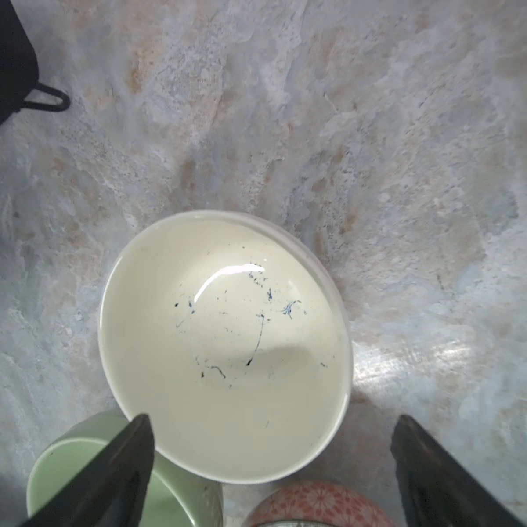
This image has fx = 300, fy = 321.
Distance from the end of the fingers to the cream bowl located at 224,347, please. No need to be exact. roughly 89 mm
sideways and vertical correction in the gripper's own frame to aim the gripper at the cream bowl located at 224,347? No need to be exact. 33 mm to the left; 33 mm down
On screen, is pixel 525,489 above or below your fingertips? below
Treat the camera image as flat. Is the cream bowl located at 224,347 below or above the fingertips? above
